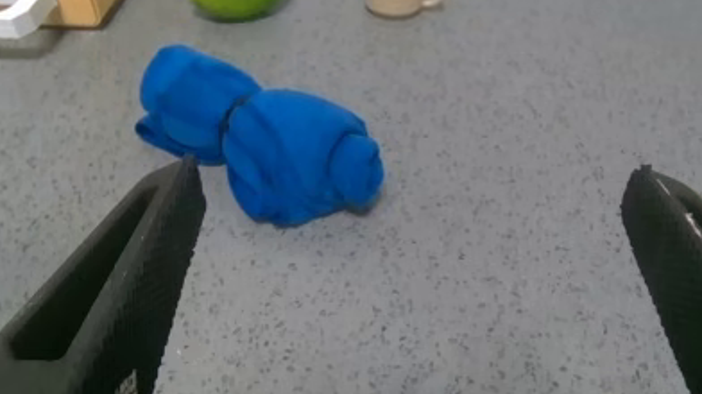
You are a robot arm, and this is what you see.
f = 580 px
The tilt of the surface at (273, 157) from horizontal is 53°.
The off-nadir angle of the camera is 45°.
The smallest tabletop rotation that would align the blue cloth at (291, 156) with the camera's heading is 56°.
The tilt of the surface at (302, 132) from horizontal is 22°.
